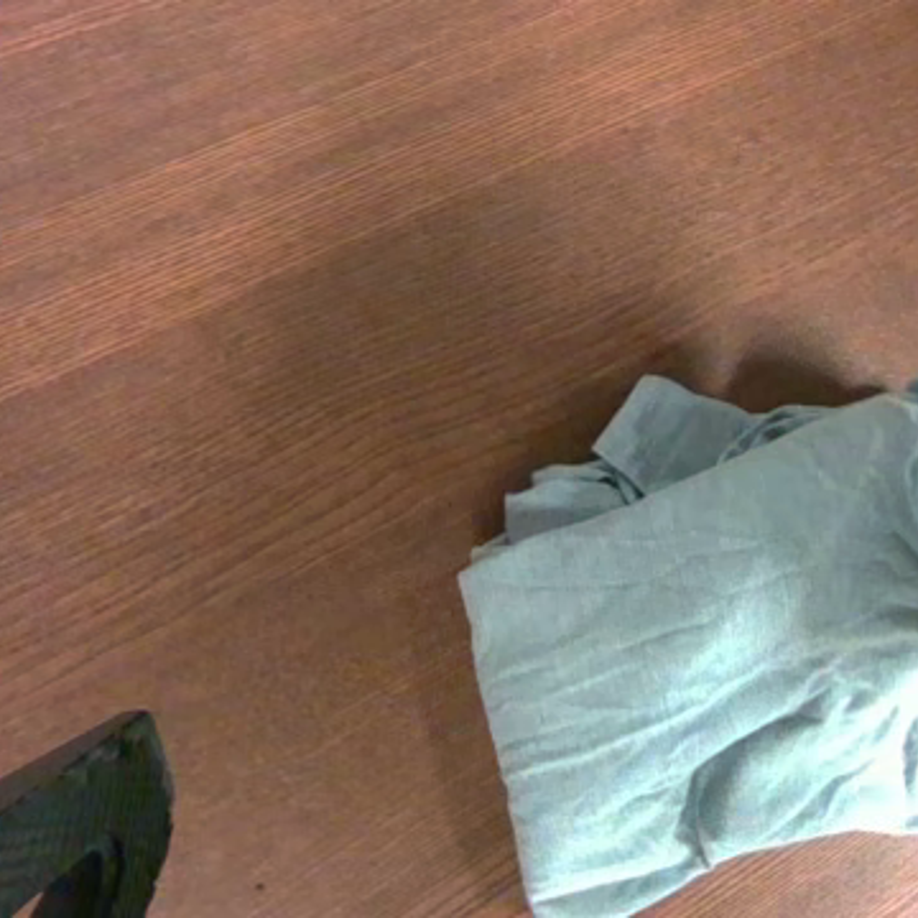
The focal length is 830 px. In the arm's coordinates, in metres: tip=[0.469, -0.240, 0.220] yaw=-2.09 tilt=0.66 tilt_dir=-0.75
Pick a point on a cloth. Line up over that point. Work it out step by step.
Cloth: pixel (740, 679)
Going straight down, the gripper lands at: (472, 657)
Offset right in the image ≈ 0.093 m
Offset up in the image ≈ -0.007 m
Image right, in the arm's axes = (cos(yaw), sin(yaw)) = (cos(-2.09), sin(-2.09)) = (-0.496, -0.868)
Image up, in the arm's axes = (-sin(yaw), cos(yaw)) = (0.868, -0.496)
Move = offset right × image right + offset up × image up = 0.093 × (-0.496, -0.868) + (-0.007) × (0.868, -0.496) = (-0.052, -0.077) m
Target = tip + move = (0.469, -0.240) + (-0.052, -0.077) = (0.417, -0.317) m
Length of the move = √((-0.052)² + (-0.077)²) = 0.093 m
Lined up before moving (within 0.02 m)? 0.093 ≥ 0.02, so no
